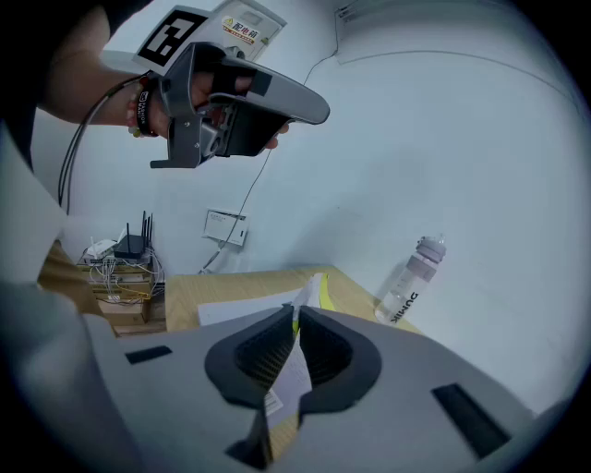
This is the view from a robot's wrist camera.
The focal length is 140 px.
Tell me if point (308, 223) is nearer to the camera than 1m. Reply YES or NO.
YES.
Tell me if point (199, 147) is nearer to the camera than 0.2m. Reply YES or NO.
YES.
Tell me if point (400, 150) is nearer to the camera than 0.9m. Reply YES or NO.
YES.
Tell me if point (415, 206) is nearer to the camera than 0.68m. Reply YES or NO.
YES.
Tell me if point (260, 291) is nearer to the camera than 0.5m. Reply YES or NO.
YES.
